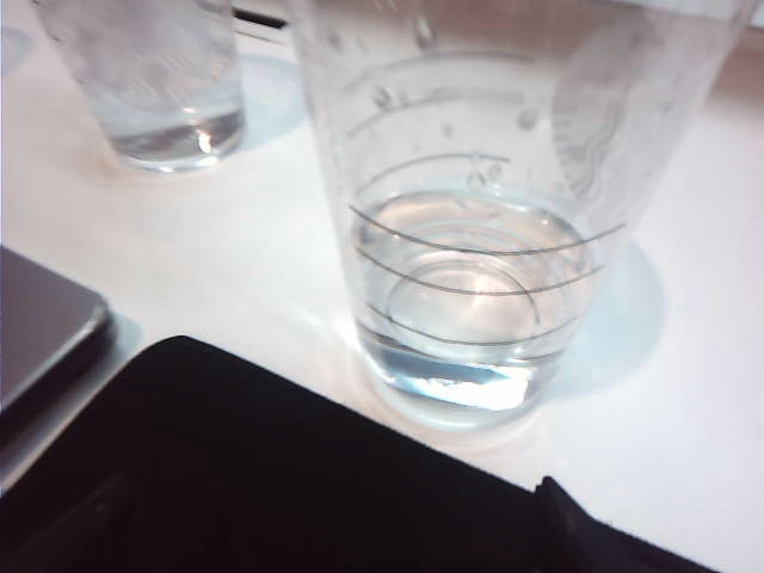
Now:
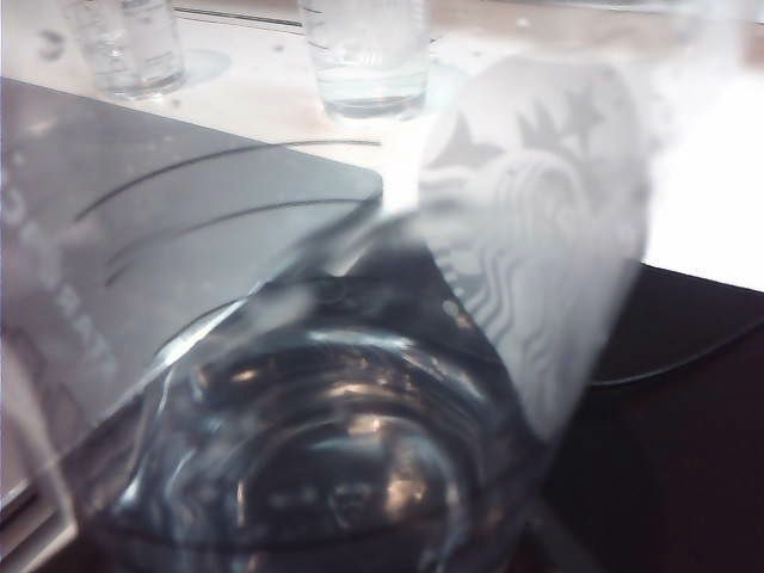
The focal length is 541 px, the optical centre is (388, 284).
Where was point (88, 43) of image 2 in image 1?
out of view
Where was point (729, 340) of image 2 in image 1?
out of view
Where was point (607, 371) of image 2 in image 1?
out of view
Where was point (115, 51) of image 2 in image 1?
out of view
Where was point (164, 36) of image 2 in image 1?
out of view
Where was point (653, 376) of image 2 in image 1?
out of view
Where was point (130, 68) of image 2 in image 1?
out of view
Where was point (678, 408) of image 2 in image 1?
out of view
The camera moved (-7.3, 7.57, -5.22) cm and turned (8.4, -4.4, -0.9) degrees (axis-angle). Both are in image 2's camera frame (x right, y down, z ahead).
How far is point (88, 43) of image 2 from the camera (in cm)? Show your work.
Match in image 1: out of view, so can't triangulate
Depth: about 34.4 cm
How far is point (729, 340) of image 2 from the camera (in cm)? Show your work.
Match in image 1: out of view, so can't triangulate
Depth: about 16.9 cm
